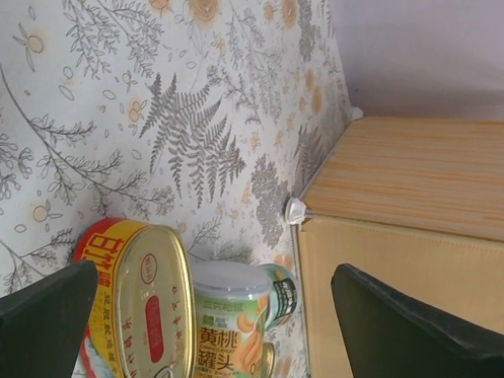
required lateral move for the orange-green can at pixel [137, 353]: Left.
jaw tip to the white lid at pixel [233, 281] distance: 6.5 inches.
